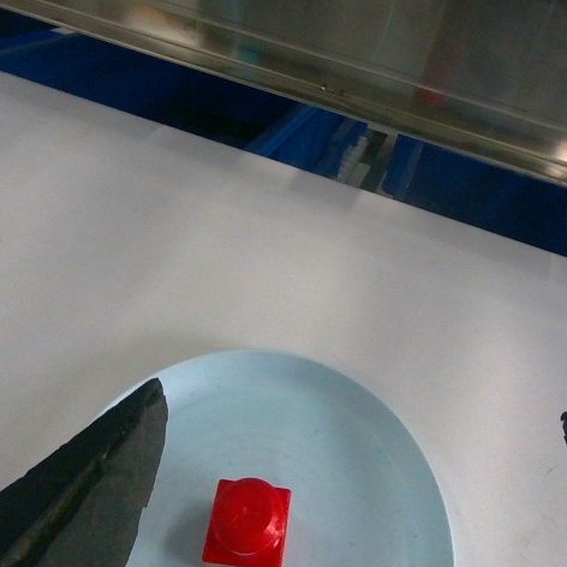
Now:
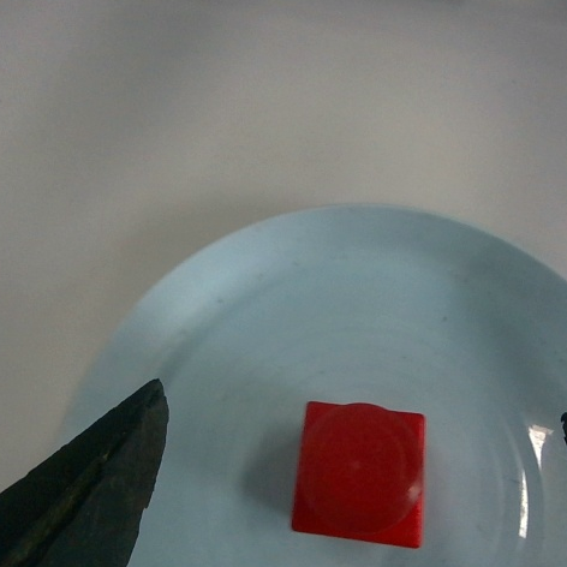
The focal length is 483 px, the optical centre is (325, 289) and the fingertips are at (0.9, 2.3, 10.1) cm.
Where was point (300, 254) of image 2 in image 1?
[223, 380]
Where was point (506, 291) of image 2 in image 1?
[357, 415]
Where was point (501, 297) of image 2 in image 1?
[354, 418]
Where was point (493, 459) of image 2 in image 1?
[337, 528]
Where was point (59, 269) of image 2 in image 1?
[35, 377]
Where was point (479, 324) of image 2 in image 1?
[338, 436]
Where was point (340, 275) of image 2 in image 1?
[249, 396]
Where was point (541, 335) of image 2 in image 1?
[377, 445]
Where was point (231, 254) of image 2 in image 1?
[174, 376]
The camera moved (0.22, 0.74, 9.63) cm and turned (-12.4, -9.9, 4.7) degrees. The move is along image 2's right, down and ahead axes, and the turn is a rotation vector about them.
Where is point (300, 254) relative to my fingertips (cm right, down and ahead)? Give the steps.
Match in image 1: (223, 380)
Lens distortion: small
With the camera's turn undone = (223, 380) rotated by (12.4, 9.9, -4.7) degrees = (312, 278)
Parallax in y = 278 − 254 = 24 px
Pixels from centre = 278 − 289 = -11 px
Depth = (focal length × move down − pixels from centre × move ahead) / parallax = (483 × 0.74 − (-11) × 9.63) / 24 = (357.42 − (-105.93)) / 24 = 463.35 / 24 = 19.3 cm
Right of the camera = (x − centre x) × depth / focal length = (300 − 325) × 19.3 / 483 = -1.0 cm
Down from the camera = (y − centre y) × depth / focal length = (254 − 289) × 19.3 / 483 = -1.4 cm
From the fingertips = (right, down, depth) − fingertips = (-1.0, -1.4, 19.3) − (0.9, 2.3, 10.1) = (-1.9, -3.7, 9.2) cm
Between the fingers? no
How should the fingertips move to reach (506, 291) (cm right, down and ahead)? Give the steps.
Match in image 1: (357, 415)
Lens distortion: small
With the camera's turn undone = (357, 415) rotated by (12.4, 9.9, -4.7) degrees = (447, 303)
Parallax in x = 447 − 506 = -59 px
Pixels from centre = 447 − 325 = 122 px
Depth = (focal length × move right − pixels from centre × move ahead) / parallax = (483 × 0.22 − 122 × 9.63) / (-59) = (106.26 − 1174.86) / (-59) = -1068.6 / (-59) = 18.1 cm
Right of the camera = (x − centre x) × depth / focal length = (506 − 325) × 18.1 / 483 = 6.8 cm
Down from the camera = (y − centre y) × depth / focal length = (291 − 289) × 18.1 / 483 = 0.1 cm
From the fingertips = (right, down, depth) − fingertips = (6.8, 0.1, 18.1) − (0.9, 2.3, 10.1) = (5.9, -2.2, 8.0) cm
Between the fingers? no
